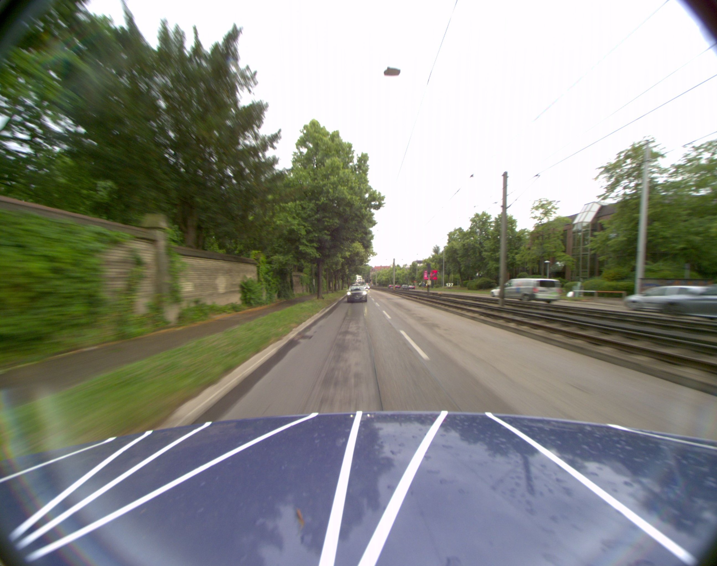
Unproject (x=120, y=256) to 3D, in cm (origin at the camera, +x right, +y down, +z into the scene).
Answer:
(-604, -74, 635)

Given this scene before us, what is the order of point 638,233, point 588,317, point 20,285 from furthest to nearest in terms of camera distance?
point 638,233
point 588,317
point 20,285

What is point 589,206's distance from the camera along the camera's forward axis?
34.5m

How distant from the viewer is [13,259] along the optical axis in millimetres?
4193

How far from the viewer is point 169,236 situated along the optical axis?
7581 mm

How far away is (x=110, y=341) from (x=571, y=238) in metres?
49.8

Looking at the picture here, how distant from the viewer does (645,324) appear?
9159 millimetres

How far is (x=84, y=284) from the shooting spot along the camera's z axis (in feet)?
16.6

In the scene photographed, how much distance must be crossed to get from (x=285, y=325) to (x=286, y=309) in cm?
633

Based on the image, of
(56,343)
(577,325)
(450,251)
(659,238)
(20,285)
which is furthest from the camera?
(450,251)

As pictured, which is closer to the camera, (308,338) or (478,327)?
(308,338)

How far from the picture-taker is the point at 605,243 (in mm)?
24329

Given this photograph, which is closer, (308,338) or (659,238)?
(308,338)

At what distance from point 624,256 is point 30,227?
1496 inches

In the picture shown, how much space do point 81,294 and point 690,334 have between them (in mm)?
16143

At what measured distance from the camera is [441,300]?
2219 centimetres

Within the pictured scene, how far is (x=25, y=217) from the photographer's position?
4566 millimetres

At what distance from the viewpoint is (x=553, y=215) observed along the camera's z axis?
111 feet

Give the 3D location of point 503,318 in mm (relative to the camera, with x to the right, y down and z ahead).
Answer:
(6639, 1500, 11662)

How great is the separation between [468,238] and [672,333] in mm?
46208

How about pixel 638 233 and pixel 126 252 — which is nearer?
pixel 126 252

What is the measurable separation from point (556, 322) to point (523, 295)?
10.1 metres

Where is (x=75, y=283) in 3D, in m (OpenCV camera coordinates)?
(-5.49, -0.05, 4.86)
